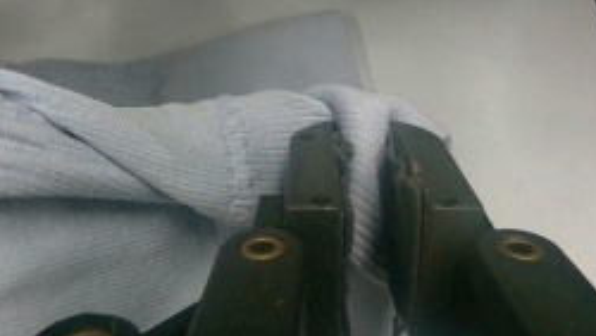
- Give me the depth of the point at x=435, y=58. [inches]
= 7.7
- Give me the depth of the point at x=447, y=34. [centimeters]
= 19.9
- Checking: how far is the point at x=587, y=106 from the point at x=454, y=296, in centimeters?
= 13.9
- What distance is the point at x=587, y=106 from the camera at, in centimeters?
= 18.4
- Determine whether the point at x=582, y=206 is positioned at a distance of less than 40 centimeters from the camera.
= yes
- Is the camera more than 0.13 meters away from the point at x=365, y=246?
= no
